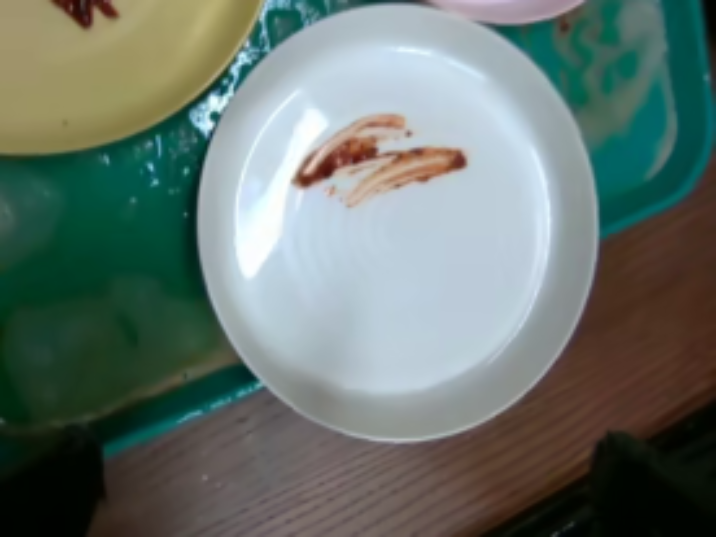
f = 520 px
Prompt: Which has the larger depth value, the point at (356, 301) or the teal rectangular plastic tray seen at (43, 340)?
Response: The point at (356, 301).

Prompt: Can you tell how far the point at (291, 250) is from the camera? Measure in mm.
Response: 224 mm.

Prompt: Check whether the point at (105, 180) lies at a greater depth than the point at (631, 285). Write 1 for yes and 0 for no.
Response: 0

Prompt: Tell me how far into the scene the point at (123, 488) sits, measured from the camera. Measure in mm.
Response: 220 mm.

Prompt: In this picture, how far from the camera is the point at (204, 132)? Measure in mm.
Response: 212 mm.

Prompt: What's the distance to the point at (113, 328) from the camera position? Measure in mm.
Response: 208 mm.

